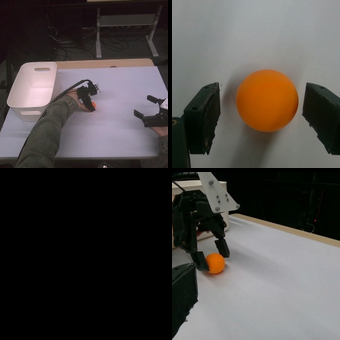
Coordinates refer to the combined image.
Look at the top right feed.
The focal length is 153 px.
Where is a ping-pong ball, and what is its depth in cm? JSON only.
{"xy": [267, 101], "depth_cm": 8.8}
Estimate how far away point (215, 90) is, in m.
0.087
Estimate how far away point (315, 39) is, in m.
0.126
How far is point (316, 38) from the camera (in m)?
0.126
